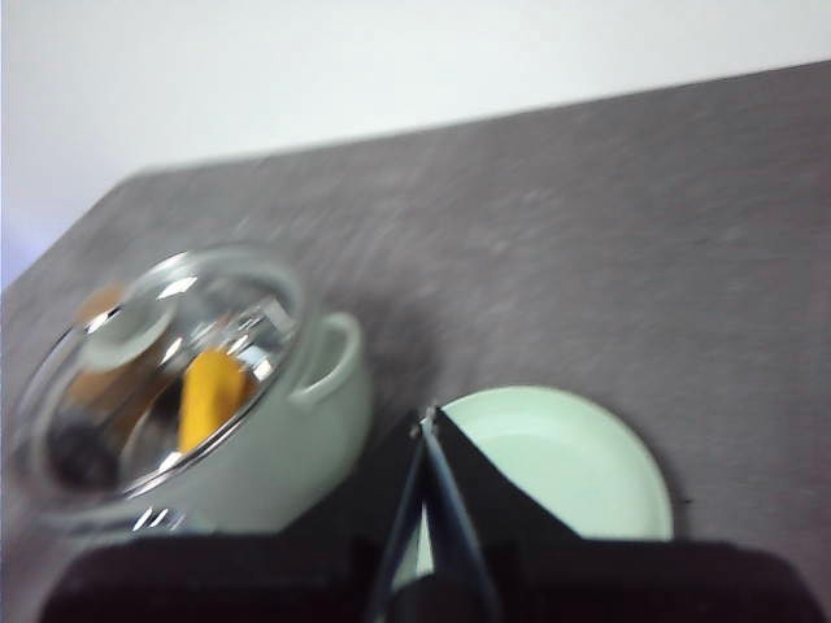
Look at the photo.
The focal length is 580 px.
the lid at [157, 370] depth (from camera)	19.5 inches
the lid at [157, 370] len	8.7 inches
